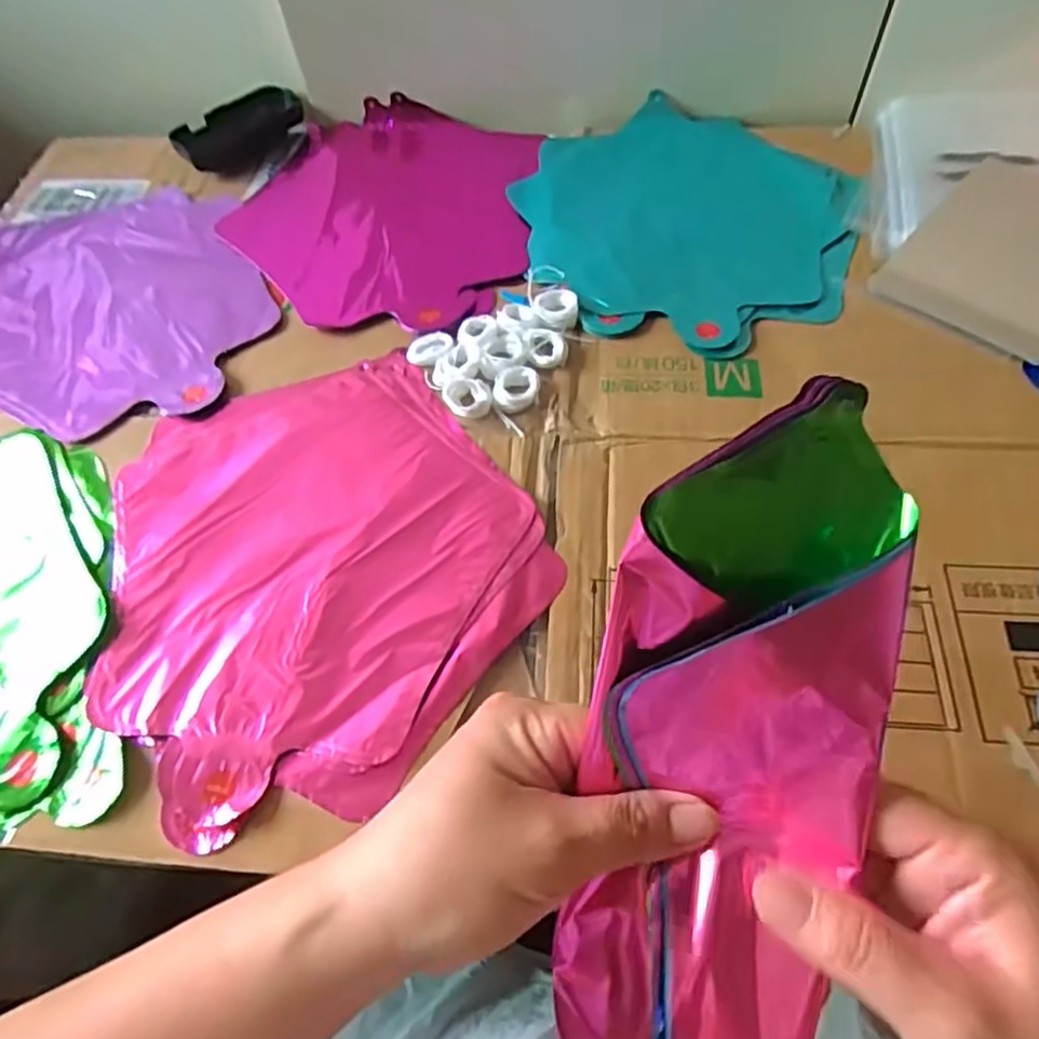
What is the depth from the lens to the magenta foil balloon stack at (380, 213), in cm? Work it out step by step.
Edges: (217, 229), (530, 231)
Real size parallel to the image plane ≈ 24.2 cm
Apparent size = √((530 - 217)² + (231 - 229)²) = 313 px
Focal length ≈ 710 px
Distance from the camera = focal length · real size / apparent size = 710 · 24.2 / 313 = 54.9 cm
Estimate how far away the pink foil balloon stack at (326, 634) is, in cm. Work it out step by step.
Edges: (360, 363), (360, 820)
Real size parallel to the image plane ≈ 25.1 cm
Apparent size = 820 - 363 = 457 px
Distance from the camera = focal length · real size / apparent size = 710 · 25.1 / 457 = 39.0 cm
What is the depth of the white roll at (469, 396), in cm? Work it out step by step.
Edges: (441, 398), (492, 398)
Real size parallel to the image plane ≈ 3.1 cm
Apparent size = 492 - 441 = 51 px
Distance from the camera = focal length · real size / apparent size = 710 · 3.1 / 51 = 43.2 cm
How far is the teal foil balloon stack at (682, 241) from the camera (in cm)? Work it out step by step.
Edges: (508, 198), (859, 198)
Real size parallel to the image plane ≈ 25.5 cm
Apparent size = 859 - 508 = 351 px
Distance from the camera = focal length · real size / apparent size = 710 · 25.5 / 351 = 51.6 cm
